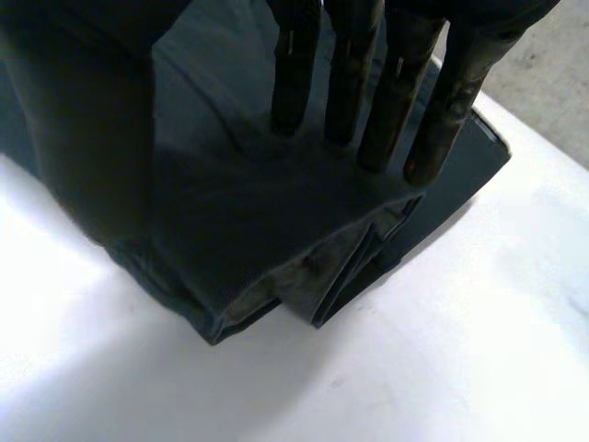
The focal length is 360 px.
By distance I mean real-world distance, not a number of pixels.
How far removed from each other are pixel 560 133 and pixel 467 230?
1.365ft

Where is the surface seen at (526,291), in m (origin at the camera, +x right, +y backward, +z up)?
(0.169, -0.258, -0.053)

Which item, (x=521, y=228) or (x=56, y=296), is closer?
(x=56, y=296)

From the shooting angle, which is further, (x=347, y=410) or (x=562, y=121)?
(x=562, y=121)

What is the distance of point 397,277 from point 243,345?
0.106 metres

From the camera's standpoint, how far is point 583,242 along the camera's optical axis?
1.158 feet

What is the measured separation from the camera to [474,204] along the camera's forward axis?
31.3 centimetres

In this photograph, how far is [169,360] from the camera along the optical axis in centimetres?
13.7

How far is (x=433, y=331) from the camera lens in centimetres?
19.9

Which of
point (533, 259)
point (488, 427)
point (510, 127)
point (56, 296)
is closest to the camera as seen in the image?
point (56, 296)

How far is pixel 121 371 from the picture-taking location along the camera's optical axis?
12.8cm

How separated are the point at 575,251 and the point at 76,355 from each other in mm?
398

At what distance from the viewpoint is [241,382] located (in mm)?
142

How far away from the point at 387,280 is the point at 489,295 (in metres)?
0.081

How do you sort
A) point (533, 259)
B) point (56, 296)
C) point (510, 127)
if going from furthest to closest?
point (510, 127) > point (533, 259) > point (56, 296)

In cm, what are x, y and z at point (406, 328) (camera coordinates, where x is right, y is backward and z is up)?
(6.1, -19.3, -5.9)

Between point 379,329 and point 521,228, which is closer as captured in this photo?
point 379,329

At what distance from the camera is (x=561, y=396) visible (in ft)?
0.672

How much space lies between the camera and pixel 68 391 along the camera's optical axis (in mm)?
118

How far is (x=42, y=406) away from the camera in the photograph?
4.45 inches

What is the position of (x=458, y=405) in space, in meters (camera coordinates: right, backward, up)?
(0.081, -0.174, -0.091)

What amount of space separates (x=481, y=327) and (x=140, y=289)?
7.57 inches

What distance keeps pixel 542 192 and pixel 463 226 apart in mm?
189
